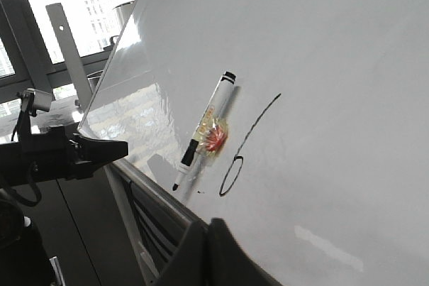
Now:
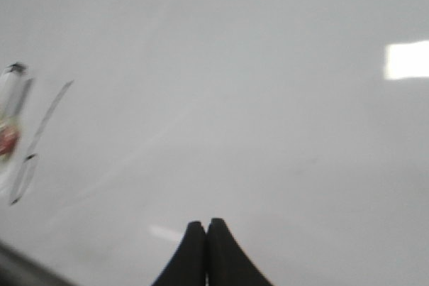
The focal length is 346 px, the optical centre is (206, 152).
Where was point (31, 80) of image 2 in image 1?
[237, 88]
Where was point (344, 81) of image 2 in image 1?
out of view
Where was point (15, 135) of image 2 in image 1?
[223, 136]
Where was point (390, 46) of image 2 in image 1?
out of view
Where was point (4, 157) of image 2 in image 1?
[214, 153]
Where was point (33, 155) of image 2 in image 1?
[240, 157]
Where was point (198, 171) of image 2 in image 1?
out of view
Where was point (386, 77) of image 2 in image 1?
out of view
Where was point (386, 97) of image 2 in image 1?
out of view
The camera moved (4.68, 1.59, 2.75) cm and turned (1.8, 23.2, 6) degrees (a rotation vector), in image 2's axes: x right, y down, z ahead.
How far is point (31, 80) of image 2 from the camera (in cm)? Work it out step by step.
In image 1: (237, 88)
Lens distortion: small
With the camera's turn undone = (237, 88) rotated by (-1.8, -23.2, -6) degrees = (87, 101)
Disparity in x = 87 - 31 = 56 px
Pixels from centre = 87 - 206 = -119 px
Depth = (focal length * move right - pixels from centre * move ahead) / disparity = (346 * 4.68 - (-119) * 2.75) / 56 = (1619.28 - (-327.25)) / 56 = 1946.53 / 56 = 34.8 cm
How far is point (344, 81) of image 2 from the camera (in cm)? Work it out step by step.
In image 1: out of view, so can't triangulate
Depth by eye: about 17.2 cm
